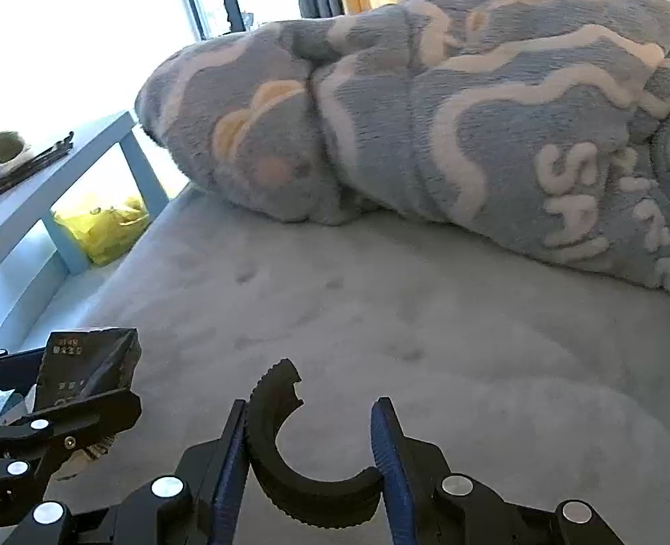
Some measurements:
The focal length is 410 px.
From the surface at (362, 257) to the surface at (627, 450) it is 21.3 centimeters.
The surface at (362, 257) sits 29.1 centimeters from the camera.
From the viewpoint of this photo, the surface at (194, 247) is 32.0 centimeters away.
